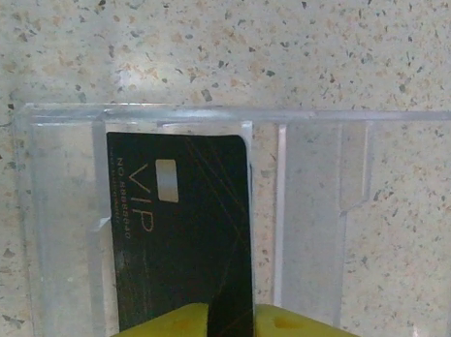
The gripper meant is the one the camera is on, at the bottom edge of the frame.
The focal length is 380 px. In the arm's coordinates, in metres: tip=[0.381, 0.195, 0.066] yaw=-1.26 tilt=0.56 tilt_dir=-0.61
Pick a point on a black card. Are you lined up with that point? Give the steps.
Black card: pixel (180, 227)
Going straight down, the gripper lands at: (231, 322)
Error right in the picture ≈ -0.009 m
Error up in the picture ≈ 0.023 m
Picture right, in the arm's axes = (cos(yaw), sin(yaw)) = (cos(-1.26), sin(-1.26)) = (0.306, -0.952)
Picture up, in the arm's axes = (-sin(yaw), cos(yaw)) = (0.952, 0.306)
Move = error right × picture right + error up × picture up = -0.009 × (0.306, -0.952) + 0.023 × (0.952, 0.306) = (0.019, 0.016) m
New position = tip + move = (0.381, 0.195) + (0.019, 0.016) = (0.400, 0.211) m
Distance to move = √(0.019² + 0.016²) = 0.025 m
Lined up (within 0.02 m)? 0.025 ≥ 0.02, so no
